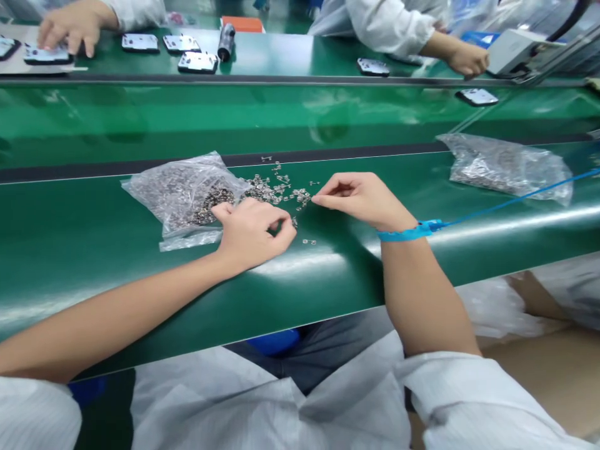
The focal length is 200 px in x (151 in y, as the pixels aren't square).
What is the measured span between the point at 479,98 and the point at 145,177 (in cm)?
96.1

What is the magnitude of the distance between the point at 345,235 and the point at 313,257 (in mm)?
97

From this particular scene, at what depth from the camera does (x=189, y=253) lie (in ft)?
0.887

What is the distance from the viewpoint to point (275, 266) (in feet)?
0.931

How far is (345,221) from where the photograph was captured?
1.307 ft

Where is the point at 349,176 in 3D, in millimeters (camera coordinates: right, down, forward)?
(63, -85, 271)

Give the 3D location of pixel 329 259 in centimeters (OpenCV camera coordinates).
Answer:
(4.6, 7.3, 33.0)

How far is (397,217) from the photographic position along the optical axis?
0.858 ft

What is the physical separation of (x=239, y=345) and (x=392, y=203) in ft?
1.468

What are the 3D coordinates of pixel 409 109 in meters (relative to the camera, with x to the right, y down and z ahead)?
(0.623, -0.891, 1.245)

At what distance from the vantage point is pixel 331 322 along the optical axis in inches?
17.93

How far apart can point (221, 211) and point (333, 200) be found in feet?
0.504

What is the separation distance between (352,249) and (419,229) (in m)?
0.136

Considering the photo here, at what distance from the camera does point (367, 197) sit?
260 millimetres

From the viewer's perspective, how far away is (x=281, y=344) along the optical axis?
17.92 inches

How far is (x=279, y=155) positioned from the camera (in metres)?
0.724

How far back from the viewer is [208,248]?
0.278 metres

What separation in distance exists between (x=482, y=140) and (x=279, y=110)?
773mm
